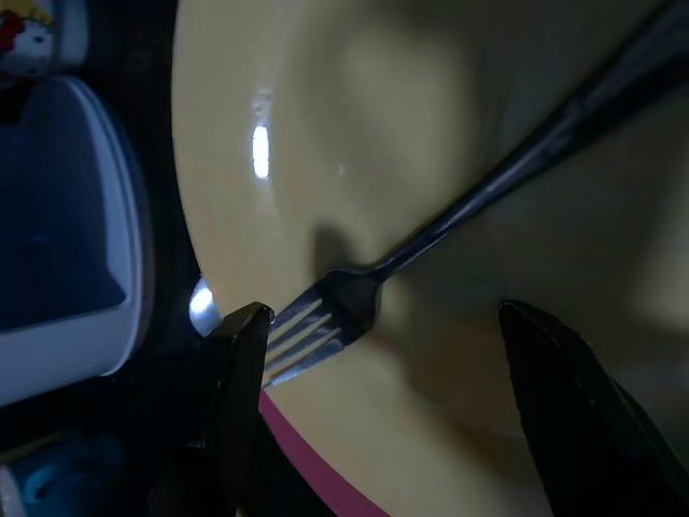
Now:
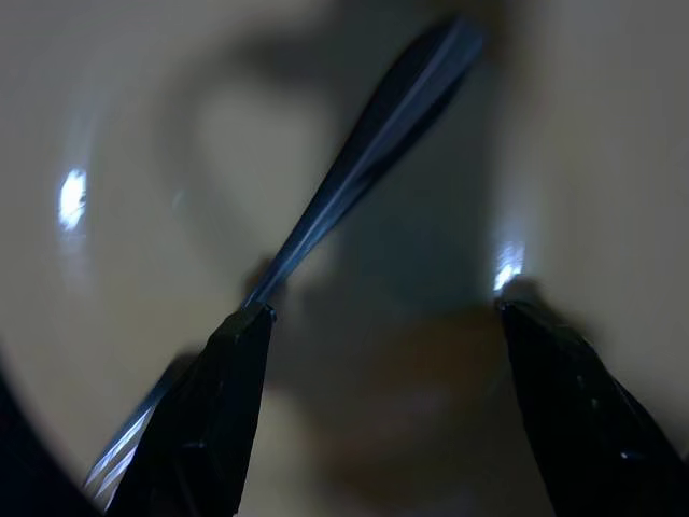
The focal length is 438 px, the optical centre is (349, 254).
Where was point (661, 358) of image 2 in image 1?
out of view
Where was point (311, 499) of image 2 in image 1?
[417, 422]
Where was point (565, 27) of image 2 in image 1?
out of view
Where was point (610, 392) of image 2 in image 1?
on the gripper
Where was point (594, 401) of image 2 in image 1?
on the gripper
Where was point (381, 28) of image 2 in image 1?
out of view
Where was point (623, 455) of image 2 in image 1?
on the gripper
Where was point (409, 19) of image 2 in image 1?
out of view
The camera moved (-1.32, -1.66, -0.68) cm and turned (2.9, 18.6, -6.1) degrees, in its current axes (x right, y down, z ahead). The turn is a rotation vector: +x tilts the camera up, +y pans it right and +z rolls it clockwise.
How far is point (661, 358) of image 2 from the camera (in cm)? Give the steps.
Match in image 1: out of view, so can't triangulate
Estimated depth: about 8.6 cm
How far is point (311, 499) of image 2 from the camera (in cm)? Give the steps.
Match in image 1: (417, 422)
Lens distortion: small
With the camera's turn undone = (417, 422) rotated by (-2.9, -18.6, 6.1) degrees = (253, 449)
Shift in x = 253 - 311 = -58 px
Pixels from centre = 253 - 349 = -96 px
Depth = (focal length * move right - pixels from centre * move ahead) / shift = (438 * (-1.32) - (-96) * (-0.68)) / (-58) = (-578.16 - 65.28) / (-58) = -643.44 / (-58) = 11.1 cm
